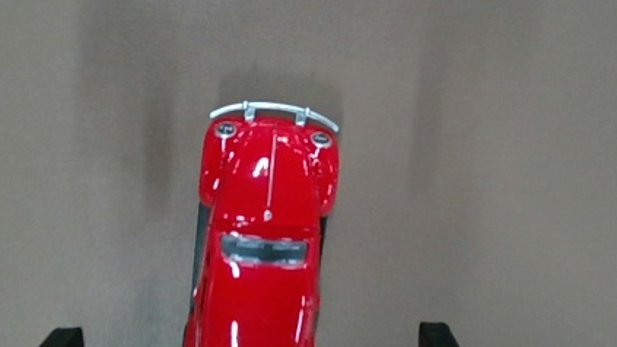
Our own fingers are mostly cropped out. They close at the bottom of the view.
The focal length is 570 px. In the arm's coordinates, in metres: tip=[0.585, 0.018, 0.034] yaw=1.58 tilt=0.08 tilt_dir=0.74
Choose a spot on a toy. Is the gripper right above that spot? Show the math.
Toy: at (257, 270)
Spot straight below the gripper: (255, 320)
Error right in the image ≈ 0.001 m
Error up in the image ≈ 0.016 m
Image right, in the arm's axes = (cos(yaw), sin(yaw)) = (cos(1.58), sin(1.58)) = (-0.009, 1.000)
Image up, in the arm's axes = (-sin(yaw), cos(yaw)) = (-1.000, -0.009)
Move = error right × image right + error up × image up = 0.001 × (-0.009, 1.000) + 0.016 × (-1.000, -0.009) = (-0.016, 0.001) m
Goal = tip + move = (0.585, 0.018) + (-0.016, 0.001) = (0.569, 0.019) m
Length of the move = √((-0.016)² + 0.001²) = 0.016 m
Lined up (within 0.02 m)? 0.016 < 0.02, so yes
